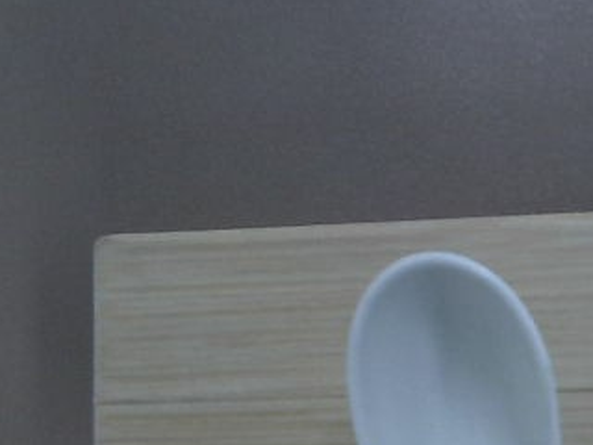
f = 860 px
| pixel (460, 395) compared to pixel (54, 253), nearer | Pixel (460, 395) |
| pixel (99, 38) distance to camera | 24.0 centimeters |
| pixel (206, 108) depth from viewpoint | 23.2 centimeters |
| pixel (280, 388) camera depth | 20.8 centimeters |
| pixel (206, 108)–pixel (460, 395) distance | 10.8 centimeters |
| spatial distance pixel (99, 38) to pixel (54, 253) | 5.9 centimeters |
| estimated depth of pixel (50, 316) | 23.0 centimeters |
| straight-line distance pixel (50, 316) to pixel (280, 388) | 6.6 centimeters |
